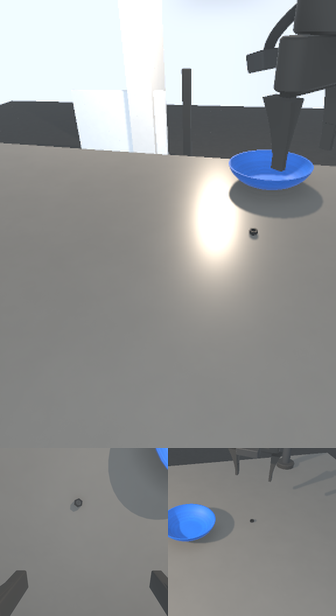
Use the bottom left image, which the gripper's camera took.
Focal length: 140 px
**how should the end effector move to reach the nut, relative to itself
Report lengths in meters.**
0.022 m to the left, 0.050 m up and 0.136 m forward, gripper frame.

